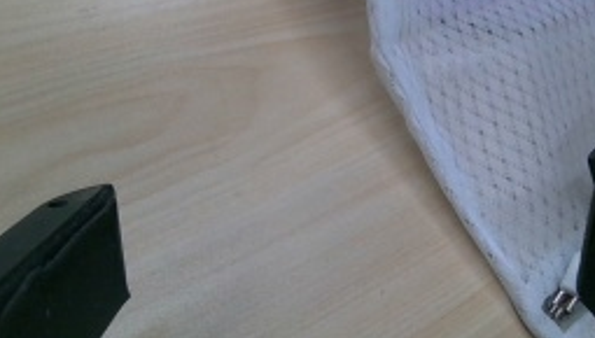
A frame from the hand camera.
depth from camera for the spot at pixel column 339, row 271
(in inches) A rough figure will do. Close to 6in.
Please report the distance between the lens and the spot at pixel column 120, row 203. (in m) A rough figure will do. It's about 0.16m away.
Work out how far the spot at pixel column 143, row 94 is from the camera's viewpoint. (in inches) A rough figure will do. Depth: 7in.
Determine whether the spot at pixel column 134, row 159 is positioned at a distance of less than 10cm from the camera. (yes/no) No
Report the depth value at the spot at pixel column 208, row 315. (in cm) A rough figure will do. Maybe 15cm.
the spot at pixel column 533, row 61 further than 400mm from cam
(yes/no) No
